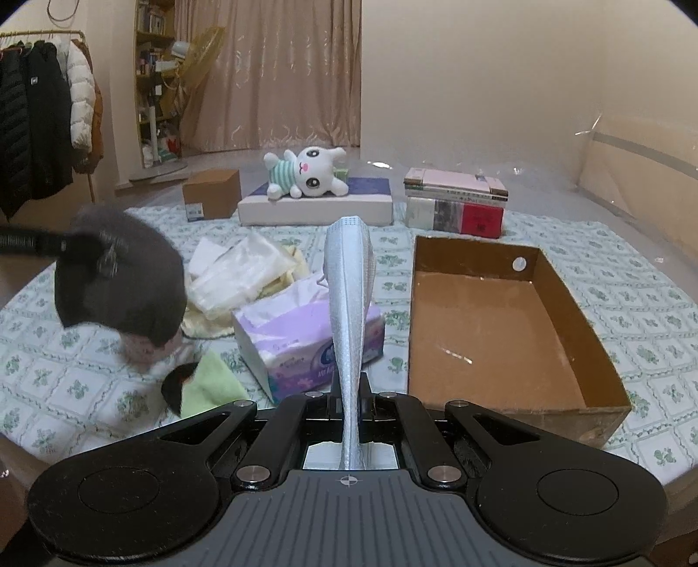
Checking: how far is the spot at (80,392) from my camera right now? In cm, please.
around 29.6 cm

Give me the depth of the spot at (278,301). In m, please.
around 0.339 m

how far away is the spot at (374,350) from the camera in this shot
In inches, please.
around 13.8 in

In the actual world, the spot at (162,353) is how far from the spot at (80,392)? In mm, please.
around 131 mm

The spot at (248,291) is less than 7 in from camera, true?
nope

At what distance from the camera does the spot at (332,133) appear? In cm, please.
around 201.7 cm

